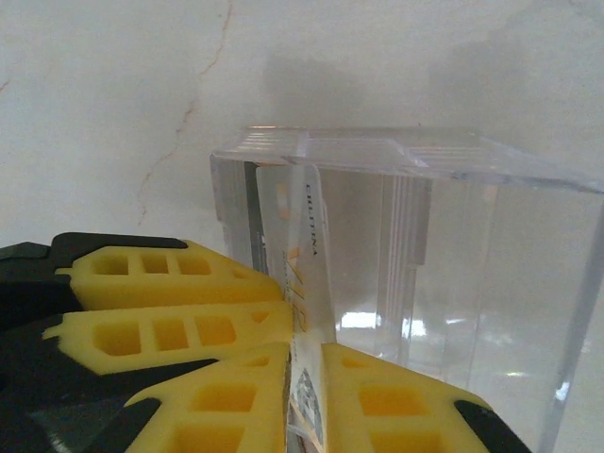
Query: Next: depth of the surface at (36, 23) minus depth of the surface at (55, 309). A rough figure will do. Answer in a sentence.
Result: The distance from the camera to the surface at (36, 23) minus the distance to the surface at (55, 309) comes out to 9 centimetres.
Query: When you look at this picture and think about how far things are from the camera, which would you say is nearer, the surface at (343, 270) or the surface at (254, 359)? Answer in a sentence.
Result: Measured from the camera, the closer of the surface at (343, 270) and the surface at (254, 359) is the surface at (254, 359).
Query: the depth at the surface at (255, 77)? A rough figure will do. Answer in a sentence.
Result: From the look of it, the surface at (255, 77) is 15 centimetres from the camera.
Query: I want to know how far the surface at (254, 359) is from the surface at (417, 329). A rough figure will do. Answer in a sentence.
Result: The surface at (417, 329) lies at a distance from the surface at (254, 359) of about 10 centimetres.
Query: What's the front-to-back distance from the surface at (411, 66) to the surface at (417, 329), relative to the camera? A rough figure will do. Answer in a sentence.
Result: The surface at (417, 329) is farther from the camera than the surface at (411, 66) by 3 centimetres.
